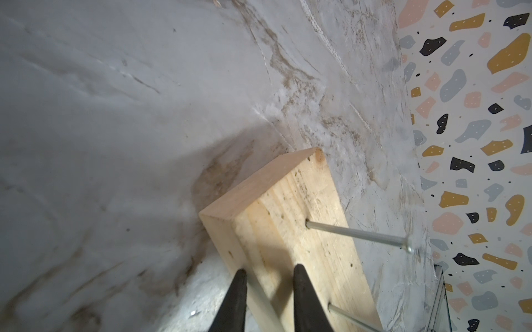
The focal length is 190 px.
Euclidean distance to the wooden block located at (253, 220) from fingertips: 3.3 cm.
